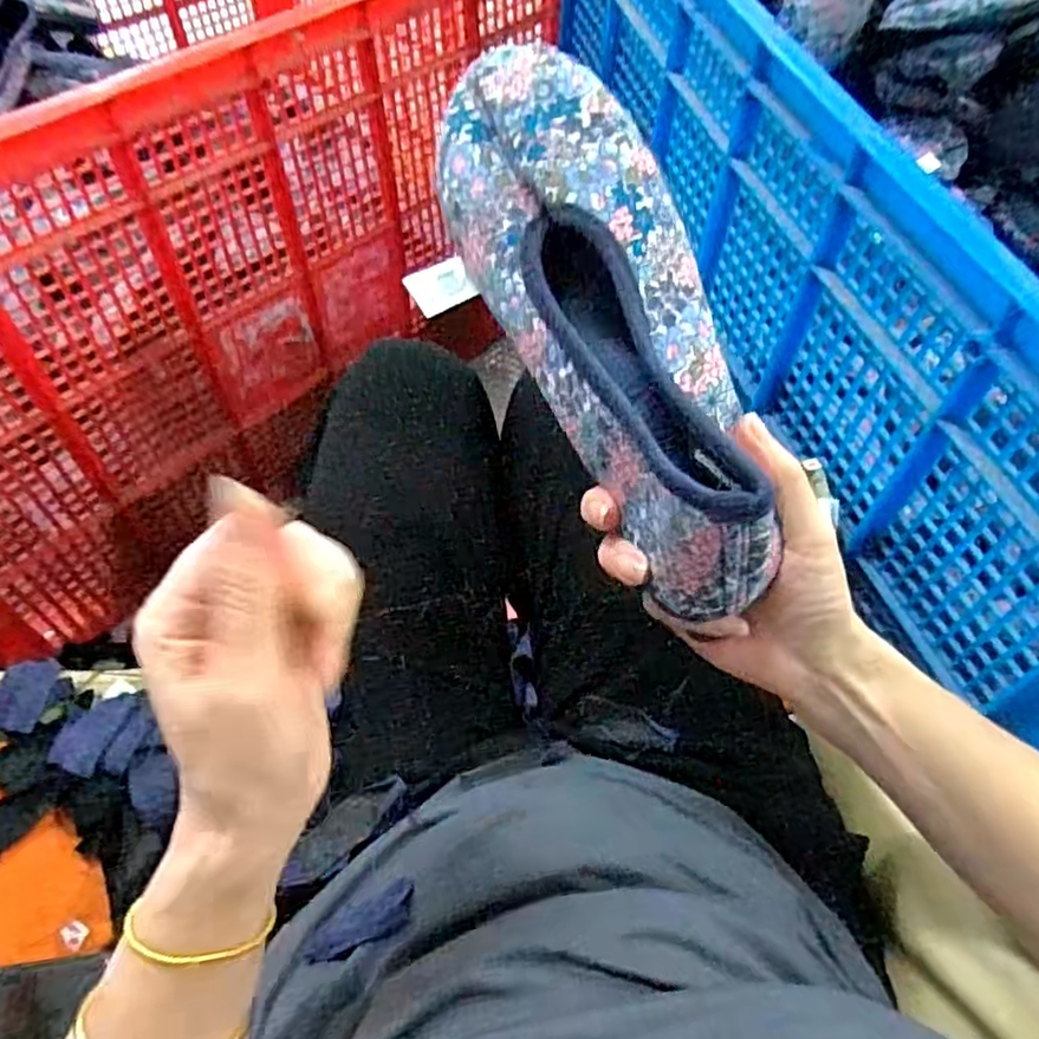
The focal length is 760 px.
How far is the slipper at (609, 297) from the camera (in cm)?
31.5
